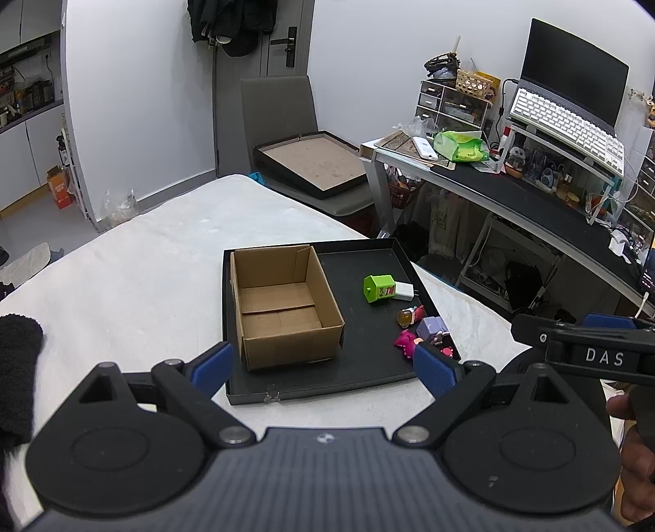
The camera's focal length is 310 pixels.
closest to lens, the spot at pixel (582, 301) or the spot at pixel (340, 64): the spot at pixel (582, 301)
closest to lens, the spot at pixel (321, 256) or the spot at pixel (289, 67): the spot at pixel (321, 256)
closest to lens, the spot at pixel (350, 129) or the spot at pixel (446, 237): the spot at pixel (446, 237)
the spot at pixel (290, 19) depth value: 38.6 in
